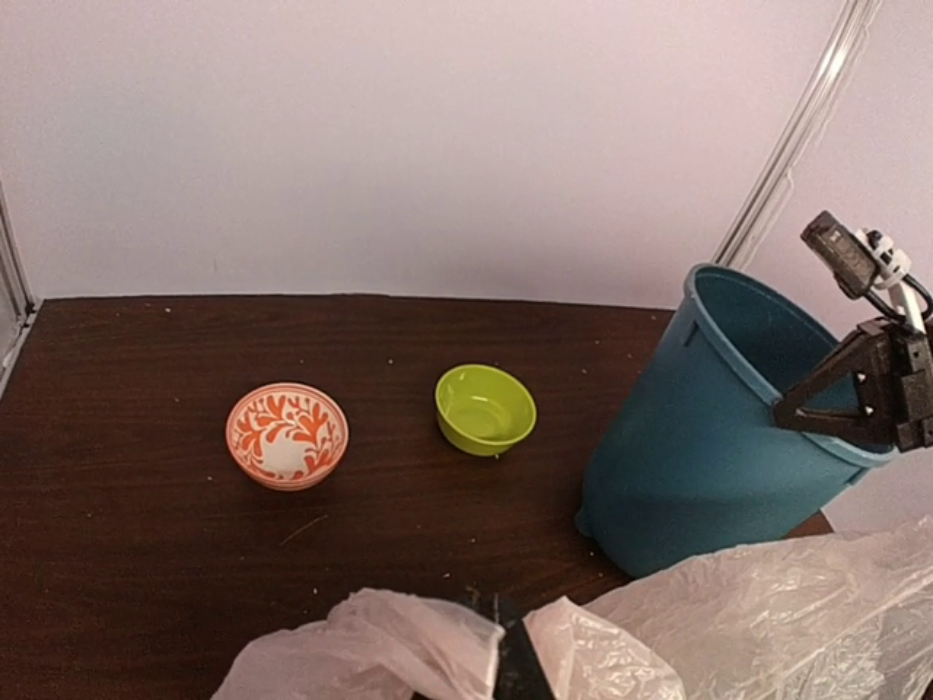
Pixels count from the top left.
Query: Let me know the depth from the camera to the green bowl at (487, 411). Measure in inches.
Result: Approximately 22.7 inches
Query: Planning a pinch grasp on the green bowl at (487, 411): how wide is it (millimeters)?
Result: Approximately 110 millimeters
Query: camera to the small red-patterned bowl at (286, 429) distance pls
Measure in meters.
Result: Approximately 0.469 meters
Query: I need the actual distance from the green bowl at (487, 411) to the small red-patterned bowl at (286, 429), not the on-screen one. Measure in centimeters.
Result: Approximately 23.2 centimeters
